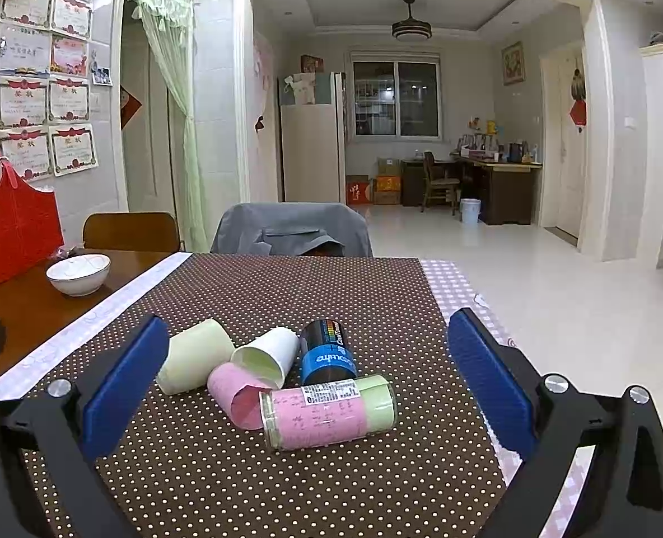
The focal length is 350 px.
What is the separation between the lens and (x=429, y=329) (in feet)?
1.805

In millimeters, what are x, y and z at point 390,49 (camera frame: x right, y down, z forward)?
(931, -3186, 4302)

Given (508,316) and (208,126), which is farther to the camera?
(208,126)

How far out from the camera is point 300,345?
0.463 m

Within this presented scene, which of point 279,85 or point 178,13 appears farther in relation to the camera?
point 279,85

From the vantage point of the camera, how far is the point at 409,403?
400 millimetres

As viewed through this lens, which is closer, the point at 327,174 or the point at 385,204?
the point at 327,174

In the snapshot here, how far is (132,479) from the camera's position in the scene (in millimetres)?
262

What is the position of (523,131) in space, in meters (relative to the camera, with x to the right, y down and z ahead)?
(2.503, -1.645, 3.677)

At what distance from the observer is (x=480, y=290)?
2266 millimetres

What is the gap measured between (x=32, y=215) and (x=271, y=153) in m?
2.824

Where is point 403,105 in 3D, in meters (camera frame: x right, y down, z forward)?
(1.103, -2.376, 4.641)

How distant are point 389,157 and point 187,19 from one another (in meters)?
3.620

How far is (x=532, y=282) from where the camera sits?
229.6cm

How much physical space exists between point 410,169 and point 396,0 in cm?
229.4

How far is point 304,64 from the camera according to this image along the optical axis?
3599mm

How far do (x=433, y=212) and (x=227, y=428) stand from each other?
4.335 meters

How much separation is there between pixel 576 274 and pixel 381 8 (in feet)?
12.088

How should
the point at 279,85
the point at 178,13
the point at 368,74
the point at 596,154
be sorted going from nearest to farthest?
the point at 178,13 → the point at 596,154 → the point at 279,85 → the point at 368,74

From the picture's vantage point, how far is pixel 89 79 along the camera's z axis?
43.55 inches

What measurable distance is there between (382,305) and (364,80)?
4.824 meters

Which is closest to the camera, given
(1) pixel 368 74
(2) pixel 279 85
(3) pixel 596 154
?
(3) pixel 596 154

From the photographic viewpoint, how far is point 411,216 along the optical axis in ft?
13.918
